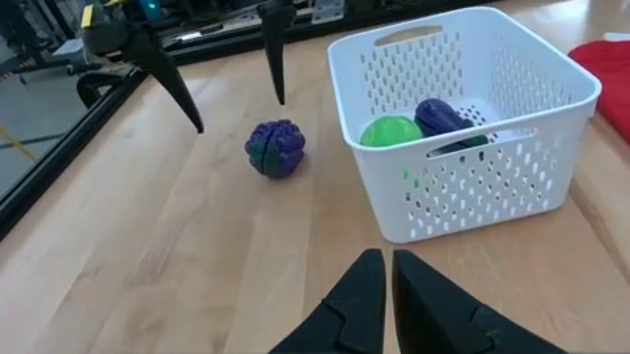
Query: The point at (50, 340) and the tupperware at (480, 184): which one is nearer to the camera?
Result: The tupperware at (480, 184)
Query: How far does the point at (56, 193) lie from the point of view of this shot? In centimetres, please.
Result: 46.3 cm
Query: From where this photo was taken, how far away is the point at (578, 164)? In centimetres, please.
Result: 29.6 cm
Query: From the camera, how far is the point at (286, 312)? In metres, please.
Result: 0.261 m
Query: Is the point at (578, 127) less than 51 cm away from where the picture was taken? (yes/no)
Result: Yes
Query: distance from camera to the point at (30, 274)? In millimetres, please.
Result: 361 mm
